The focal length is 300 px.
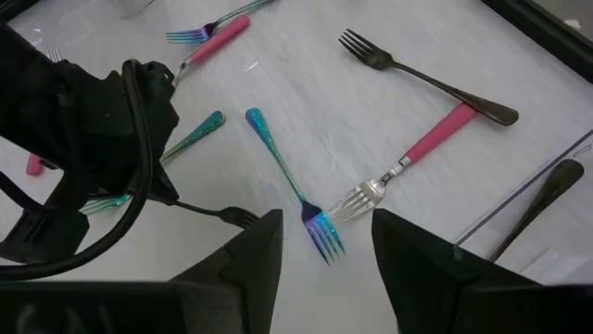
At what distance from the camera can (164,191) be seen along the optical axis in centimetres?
27.7

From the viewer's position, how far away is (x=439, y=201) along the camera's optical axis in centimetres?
29.5

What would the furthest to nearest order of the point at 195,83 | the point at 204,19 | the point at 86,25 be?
the point at 86,25 > the point at 204,19 > the point at 195,83

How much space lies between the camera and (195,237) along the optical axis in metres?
0.334

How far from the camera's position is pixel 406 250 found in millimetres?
79

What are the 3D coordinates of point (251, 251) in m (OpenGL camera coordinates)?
(-0.011, -0.020, -0.071)

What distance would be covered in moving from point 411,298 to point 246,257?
0.044 metres

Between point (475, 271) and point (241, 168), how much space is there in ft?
1.002

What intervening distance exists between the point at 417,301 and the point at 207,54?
0.411m

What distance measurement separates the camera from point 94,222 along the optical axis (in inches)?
14.39

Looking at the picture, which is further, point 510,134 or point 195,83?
point 195,83

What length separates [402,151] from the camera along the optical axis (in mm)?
317

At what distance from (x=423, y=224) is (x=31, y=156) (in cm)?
51.8

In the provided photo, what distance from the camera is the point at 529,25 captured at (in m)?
0.322

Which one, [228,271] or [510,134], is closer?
[228,271]

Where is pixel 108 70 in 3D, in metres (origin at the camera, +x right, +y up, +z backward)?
(-0.280, 0.145, -0.439)

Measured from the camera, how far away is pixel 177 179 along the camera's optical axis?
1.187 feet
